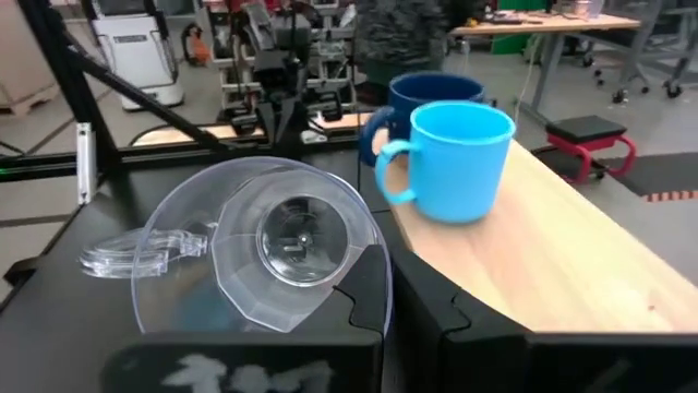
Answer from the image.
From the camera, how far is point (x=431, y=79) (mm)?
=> Roughly 431 millimetres.
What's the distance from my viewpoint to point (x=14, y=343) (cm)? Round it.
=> About 40 centimetres.
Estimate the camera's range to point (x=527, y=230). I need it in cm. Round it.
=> The camera is 32 centimetres from point (x=527, y=230).
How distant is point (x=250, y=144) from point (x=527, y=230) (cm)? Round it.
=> Close to 59 centimetres.
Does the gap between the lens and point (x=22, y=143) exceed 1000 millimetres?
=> Yes.
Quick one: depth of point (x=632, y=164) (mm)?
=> Roughly 2459 millimetres from the viewpoint.
